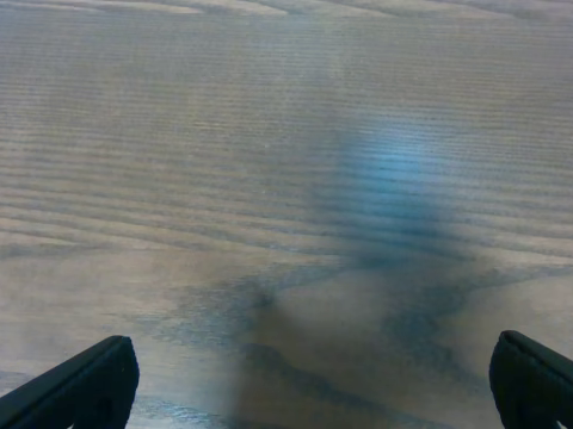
> Distance, the spot at (260, 288) to the spot at (390, 260) in meters? Format: JSON
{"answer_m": 0.065}
> What depth does the camera see the spot at (90, 209) at in meters? Format: JSON
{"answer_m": 0.216}
> Give me the depth of the spot at (80, 285). In meters, please. Format: JSON
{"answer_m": 0.197}
> what depth is the spot at (258, 222) at
In meters, please. Format: JSON
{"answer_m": 0.204}
> Give the depth of the spot at (260, 288) relative to the camera. In meters, please. Format: JSON
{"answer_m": 0.189}
